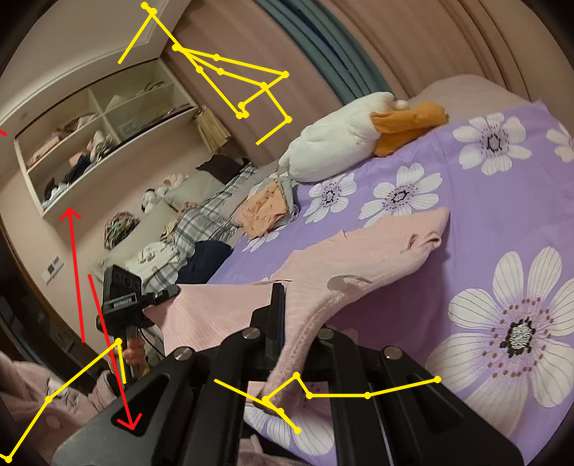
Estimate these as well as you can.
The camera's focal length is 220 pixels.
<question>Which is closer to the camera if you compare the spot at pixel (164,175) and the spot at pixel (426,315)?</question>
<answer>The spot at pixel (426,315).</answer>
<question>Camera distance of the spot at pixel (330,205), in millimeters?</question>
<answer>758 millimetres.</answer>
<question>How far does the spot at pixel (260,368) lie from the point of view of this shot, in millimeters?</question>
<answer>72 millimetres.</answer>
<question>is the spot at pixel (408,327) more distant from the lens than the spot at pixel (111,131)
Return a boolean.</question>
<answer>False</answer>
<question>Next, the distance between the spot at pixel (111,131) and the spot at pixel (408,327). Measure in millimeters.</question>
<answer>2015 millimetres.</answer>
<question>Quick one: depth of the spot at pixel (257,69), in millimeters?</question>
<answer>1296 millimetres.</answer>
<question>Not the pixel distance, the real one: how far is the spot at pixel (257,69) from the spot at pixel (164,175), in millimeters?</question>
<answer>1154 millimetres.</answer>
